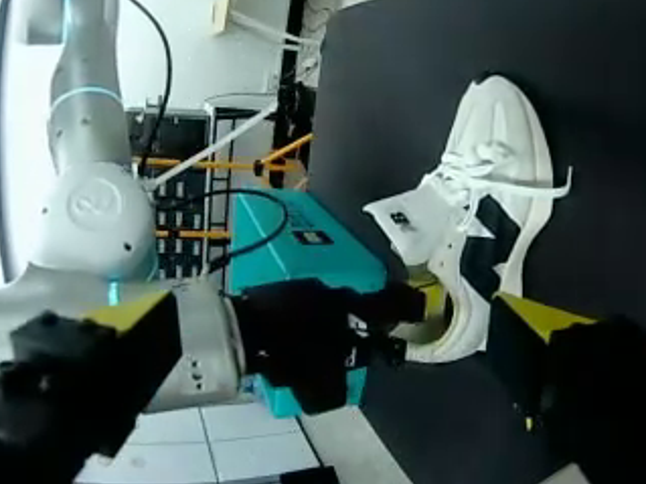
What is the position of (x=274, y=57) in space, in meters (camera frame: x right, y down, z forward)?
(-0.393, -1.445, 3.135)

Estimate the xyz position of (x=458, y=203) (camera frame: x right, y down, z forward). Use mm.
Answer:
(115, -30, 350)

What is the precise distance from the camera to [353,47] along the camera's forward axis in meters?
0.715

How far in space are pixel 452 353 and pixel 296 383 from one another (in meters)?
0.170

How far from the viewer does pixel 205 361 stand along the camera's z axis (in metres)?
0.259

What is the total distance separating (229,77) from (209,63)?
0.199m

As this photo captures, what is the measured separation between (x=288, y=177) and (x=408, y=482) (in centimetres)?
239.1

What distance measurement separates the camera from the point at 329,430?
2.882 metres

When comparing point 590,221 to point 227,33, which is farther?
point 227,33

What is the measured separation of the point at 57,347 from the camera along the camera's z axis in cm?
7.0

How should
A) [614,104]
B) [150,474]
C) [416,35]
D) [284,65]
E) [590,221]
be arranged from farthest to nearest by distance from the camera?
[284,65] → [150,474] → [416,35] → [590,221] → [614,104]

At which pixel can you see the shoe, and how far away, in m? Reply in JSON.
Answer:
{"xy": [480, 183], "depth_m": 0.337}

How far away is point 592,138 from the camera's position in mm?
305

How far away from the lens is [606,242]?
30.2 cm

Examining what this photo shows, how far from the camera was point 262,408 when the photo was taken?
3.482m

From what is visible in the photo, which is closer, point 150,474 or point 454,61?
point 454,61

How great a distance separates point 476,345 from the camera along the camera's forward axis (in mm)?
400

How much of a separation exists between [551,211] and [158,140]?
9.239 ft
